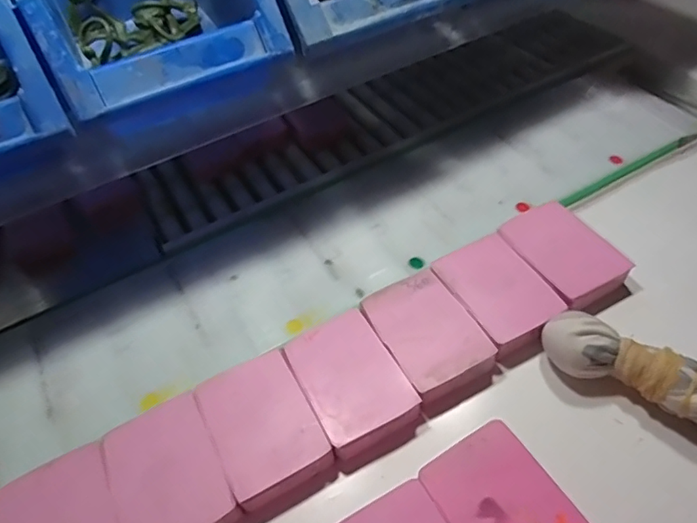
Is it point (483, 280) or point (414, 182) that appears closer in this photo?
point (483, 280)

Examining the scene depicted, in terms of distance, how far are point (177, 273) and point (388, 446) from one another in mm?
190

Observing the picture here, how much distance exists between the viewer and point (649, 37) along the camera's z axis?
545 millimetres

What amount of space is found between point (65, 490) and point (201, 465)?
0.221 feet

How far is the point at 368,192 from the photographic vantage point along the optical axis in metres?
0.41

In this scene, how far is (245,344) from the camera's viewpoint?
325 mm

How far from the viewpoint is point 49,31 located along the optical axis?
0.25 meters

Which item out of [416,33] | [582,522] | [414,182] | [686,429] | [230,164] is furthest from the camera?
[230,164]

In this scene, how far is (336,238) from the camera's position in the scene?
0.38 meters

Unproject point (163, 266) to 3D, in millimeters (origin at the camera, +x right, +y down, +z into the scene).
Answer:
(-134, 4, 375)

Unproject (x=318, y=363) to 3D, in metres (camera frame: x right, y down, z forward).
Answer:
(-0.017, 0.059, 0.299)

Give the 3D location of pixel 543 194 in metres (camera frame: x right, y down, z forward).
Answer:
(0.149, -0.051, 0.393)

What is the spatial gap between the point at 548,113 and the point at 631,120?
68 mm

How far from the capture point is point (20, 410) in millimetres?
305

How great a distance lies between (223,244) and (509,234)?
8.04 inches

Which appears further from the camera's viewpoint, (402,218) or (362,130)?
(362,130)

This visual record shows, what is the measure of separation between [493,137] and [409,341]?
224 millimetres

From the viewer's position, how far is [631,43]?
0.54m

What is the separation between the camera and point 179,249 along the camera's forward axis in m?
0.39

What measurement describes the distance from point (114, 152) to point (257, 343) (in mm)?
141

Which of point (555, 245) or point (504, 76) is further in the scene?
point (504, 76)

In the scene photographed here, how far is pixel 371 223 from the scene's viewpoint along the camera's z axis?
0.38 meters

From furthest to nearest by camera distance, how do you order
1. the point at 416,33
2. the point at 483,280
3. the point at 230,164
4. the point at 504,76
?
the point at 504,76, the point at 230,164, the point at 416,33, the point at 483,280
